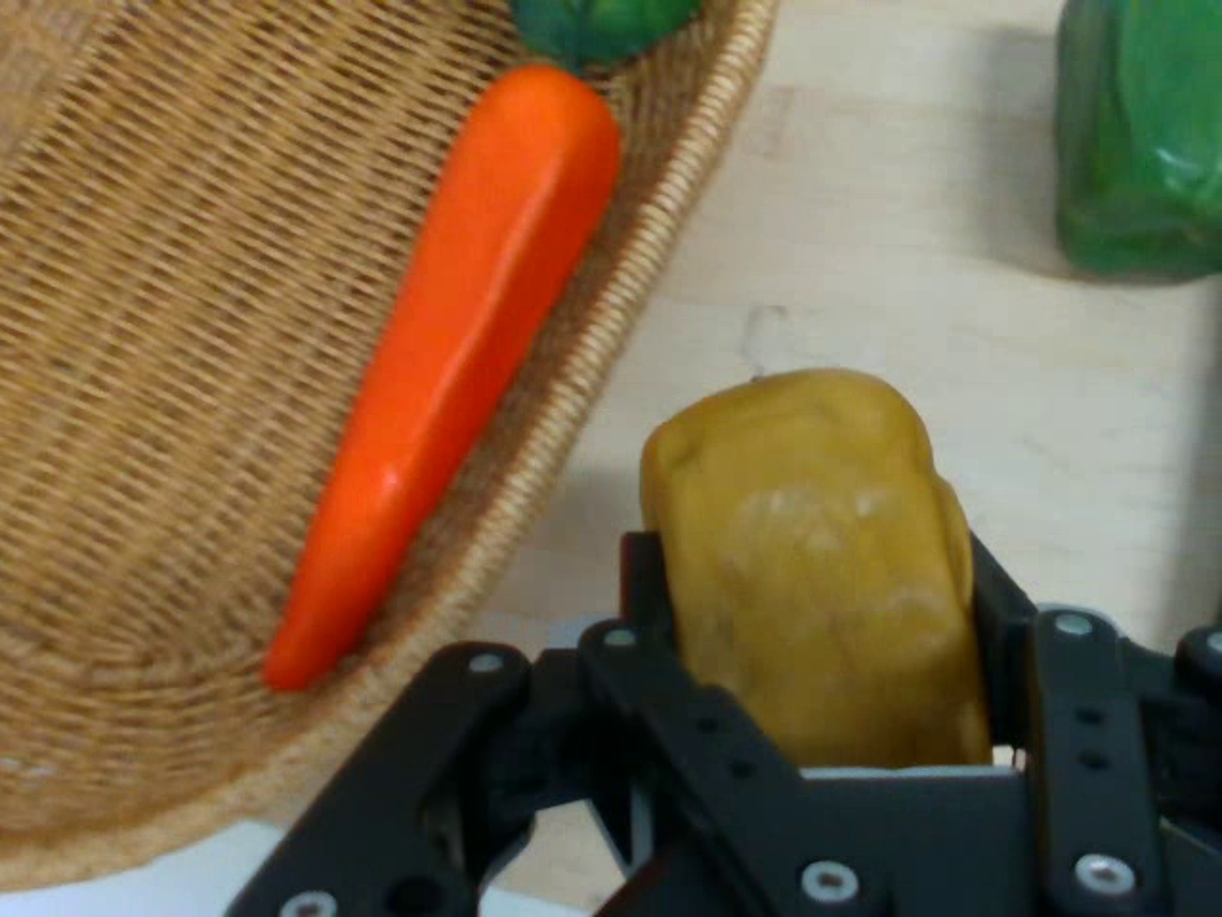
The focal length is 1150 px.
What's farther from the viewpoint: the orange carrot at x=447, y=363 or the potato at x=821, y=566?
The orange carrot lies farther out.
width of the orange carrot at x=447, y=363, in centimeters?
I'd put it at 3.4 centimeters.
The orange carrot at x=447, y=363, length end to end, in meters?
Estimated 0.165 meters.
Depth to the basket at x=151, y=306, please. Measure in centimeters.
Looks like 34.2 centimeters.
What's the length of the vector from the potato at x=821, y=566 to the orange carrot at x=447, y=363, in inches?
Close to 6.0 inches.
